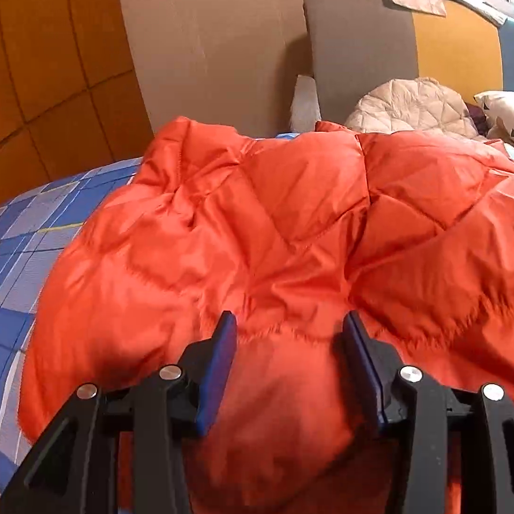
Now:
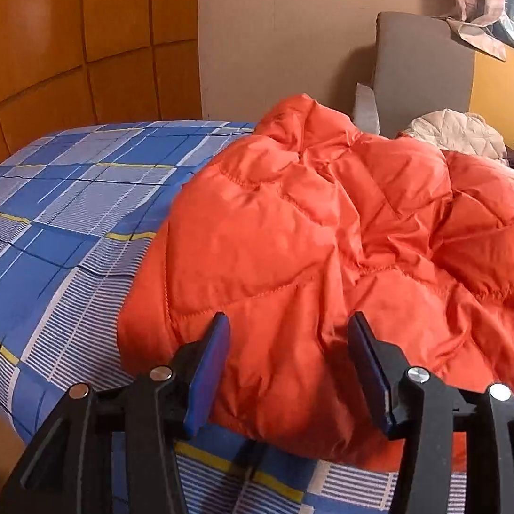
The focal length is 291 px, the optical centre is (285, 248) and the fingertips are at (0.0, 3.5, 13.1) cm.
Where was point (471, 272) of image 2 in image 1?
[398, 313]
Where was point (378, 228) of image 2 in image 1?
[262, 274]
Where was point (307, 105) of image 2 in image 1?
[182, 130]
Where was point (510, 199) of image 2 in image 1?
[453, 188]
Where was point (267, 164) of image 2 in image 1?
[118, 225]
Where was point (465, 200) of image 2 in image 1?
[384, 205]
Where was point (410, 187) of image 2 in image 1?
[305, 206]
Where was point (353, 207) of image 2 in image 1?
[232, 251]
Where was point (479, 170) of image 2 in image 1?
[406, 154]
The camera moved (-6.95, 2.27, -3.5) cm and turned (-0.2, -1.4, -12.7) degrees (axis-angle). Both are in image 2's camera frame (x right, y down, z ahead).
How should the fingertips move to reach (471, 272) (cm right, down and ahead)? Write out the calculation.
In image 1: (398, 313)
Lens distortion: too large to triangulate
Estimated depth ≈ 15.1 cm
Right of the camera ≈ 11.4 cm
Down from the camera ≈ 1.5 cm
From the fingertips = (right, down, depth) − fingertips = (11.4, 1.5, 15.1) − (0.0, 3.5, 13.1) = (11.4, -2.0, 2.0) cm
Between the fingers? no
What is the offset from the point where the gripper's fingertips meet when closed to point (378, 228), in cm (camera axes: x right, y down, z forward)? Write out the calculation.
In image 1: (262, 274)
Lens distortion: small
With the camera's turn undone = (262, 274) rotated by (0.2, 1.4, 12.7) degrees = (264, 268)
Shift in x = 264 − 378 = -114 px
Pixels from centre = 264 − 285 = -21 px
Depth = (focal length × move right − pixels from centre × move ahead) ÷ shift = (291 × (-6.95) − (-21) × (-3.5)) ÷ (-114) = (-2022.45 − 73.5) ÷ (-114) = -2095.95 ÷ (-114) = 18.4 cm
Right of the camera ≈ 6.1 cm
Down from the camera ≈ -1.3 cm
From the fingertips = (right, down, depth) − fingertips = (6.1, -1.3, 18.4) − (0.0, 3.5, 13.1) = (6.1, -4.8, 5.3) cm
Between the fingers? no
